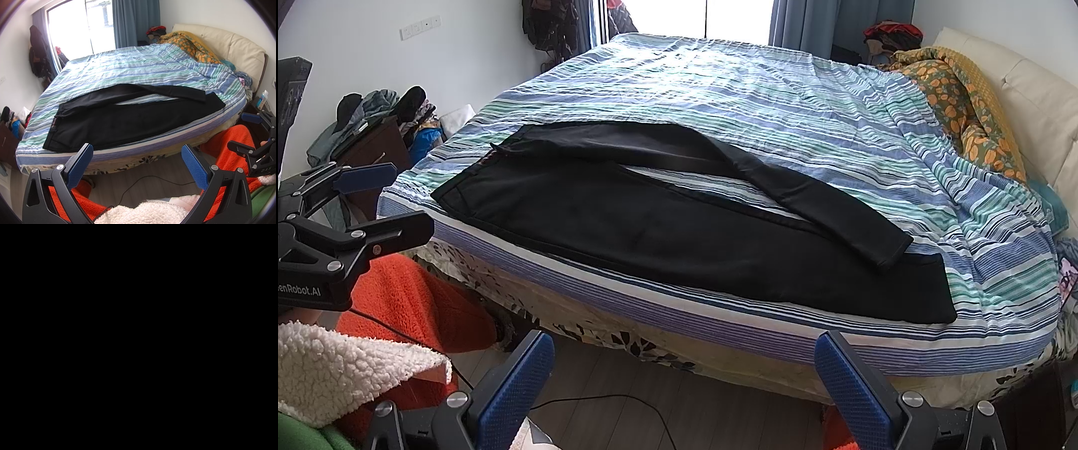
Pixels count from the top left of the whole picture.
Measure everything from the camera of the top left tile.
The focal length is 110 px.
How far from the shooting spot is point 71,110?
0.481 meters

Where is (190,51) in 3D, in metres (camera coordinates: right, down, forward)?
(0.618, -0.730, 0.966)

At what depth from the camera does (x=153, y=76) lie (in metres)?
0.762

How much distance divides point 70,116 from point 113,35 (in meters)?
2.579

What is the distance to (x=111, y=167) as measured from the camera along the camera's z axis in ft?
1.603

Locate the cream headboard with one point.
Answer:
(233, 45)

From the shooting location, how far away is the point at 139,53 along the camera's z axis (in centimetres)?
128.7

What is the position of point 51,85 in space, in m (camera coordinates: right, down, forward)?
(-0.852, -0.287, 0.787)

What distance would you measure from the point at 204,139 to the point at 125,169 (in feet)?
1.541

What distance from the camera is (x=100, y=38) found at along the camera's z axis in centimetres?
212.3

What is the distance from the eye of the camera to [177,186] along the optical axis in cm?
60.5

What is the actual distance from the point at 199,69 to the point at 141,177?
1.008 m

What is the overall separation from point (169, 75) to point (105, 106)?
1.788 ft

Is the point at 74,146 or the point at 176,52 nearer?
the point at 74,146

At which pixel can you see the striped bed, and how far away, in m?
(138, 69), 0.886 m

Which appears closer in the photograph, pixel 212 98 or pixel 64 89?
pixel 212 98

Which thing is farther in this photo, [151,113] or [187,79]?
[187,79]

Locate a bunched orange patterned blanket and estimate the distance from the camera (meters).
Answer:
(190, 41), 0.962 meters

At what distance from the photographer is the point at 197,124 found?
0.408 m

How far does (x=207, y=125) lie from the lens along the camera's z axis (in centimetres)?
41.9
